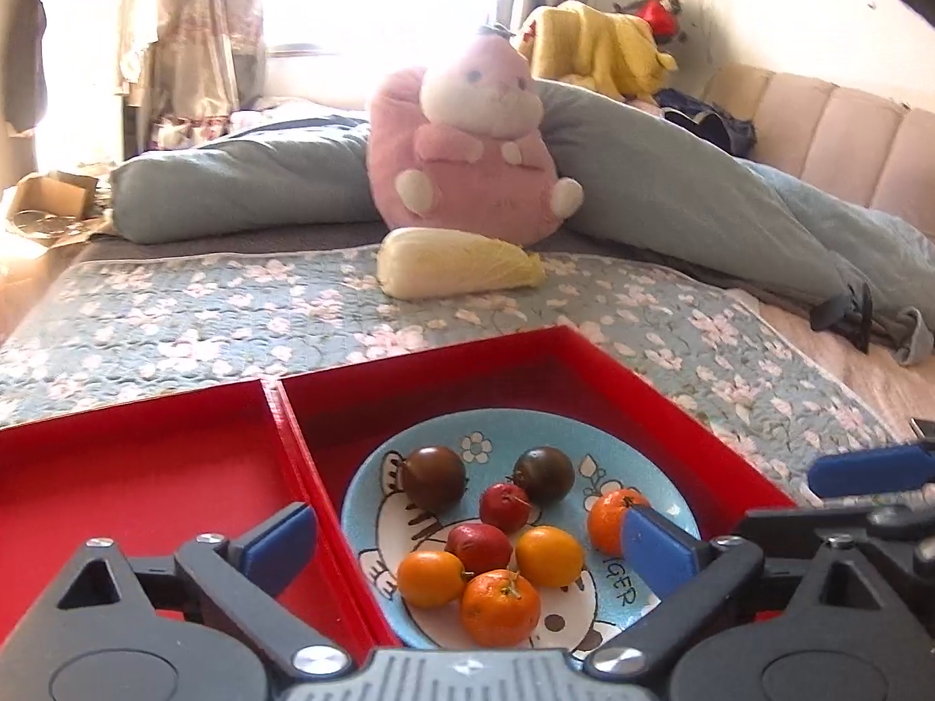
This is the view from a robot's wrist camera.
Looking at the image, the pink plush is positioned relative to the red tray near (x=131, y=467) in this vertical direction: up.
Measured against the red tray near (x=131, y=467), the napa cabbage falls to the right in the image.
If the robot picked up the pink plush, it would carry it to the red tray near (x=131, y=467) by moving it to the left in the frame.
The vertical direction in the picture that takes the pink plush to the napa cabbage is down.
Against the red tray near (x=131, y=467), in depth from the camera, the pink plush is farther.
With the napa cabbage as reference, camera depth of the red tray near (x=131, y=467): closer.
